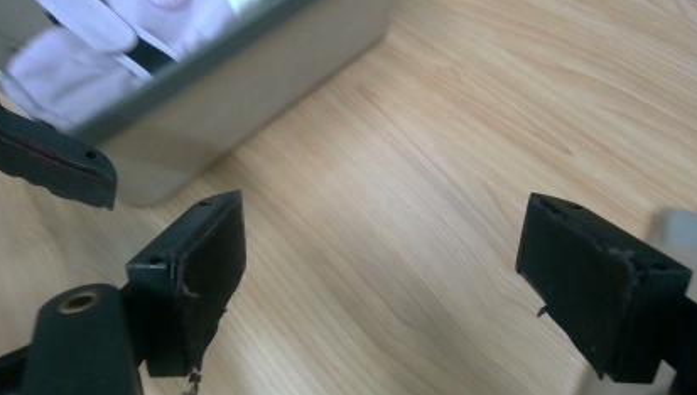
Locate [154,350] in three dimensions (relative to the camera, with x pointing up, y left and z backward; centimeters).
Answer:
(-2.8, 3.6, -6.7)

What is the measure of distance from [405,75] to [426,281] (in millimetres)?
157

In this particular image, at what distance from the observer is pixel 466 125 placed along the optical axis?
256 millimetres

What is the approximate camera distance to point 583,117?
9.90 inches

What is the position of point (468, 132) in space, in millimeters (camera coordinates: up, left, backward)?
(45, -83, -253)

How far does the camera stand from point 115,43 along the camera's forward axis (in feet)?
0.689

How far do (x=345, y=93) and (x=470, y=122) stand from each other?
0.306 feet

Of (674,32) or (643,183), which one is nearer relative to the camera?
(643,183)

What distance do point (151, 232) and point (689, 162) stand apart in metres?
0.346

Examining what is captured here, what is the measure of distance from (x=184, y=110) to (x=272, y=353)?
0.469ft

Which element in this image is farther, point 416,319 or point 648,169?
point 648,169

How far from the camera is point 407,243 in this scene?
0.222 meters

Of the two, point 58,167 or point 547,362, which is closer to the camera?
point 58,167

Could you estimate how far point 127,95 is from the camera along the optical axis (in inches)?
6.83

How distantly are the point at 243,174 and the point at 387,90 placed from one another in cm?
12.2

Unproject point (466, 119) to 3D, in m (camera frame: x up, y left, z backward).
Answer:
(0.055, -0.083, -0.258)

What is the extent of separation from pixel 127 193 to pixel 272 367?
0.445ft

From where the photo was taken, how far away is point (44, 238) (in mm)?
241

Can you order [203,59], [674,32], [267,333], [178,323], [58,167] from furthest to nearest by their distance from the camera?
1. [674,32]
2. [267,333]
3. [203,59]
4. [58,167]
5. [178,323]

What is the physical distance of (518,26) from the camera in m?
0.293

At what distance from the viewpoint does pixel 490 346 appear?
0.194 m

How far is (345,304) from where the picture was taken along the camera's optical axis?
0.687 feet

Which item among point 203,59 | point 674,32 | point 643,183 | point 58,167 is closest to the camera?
point 58,167
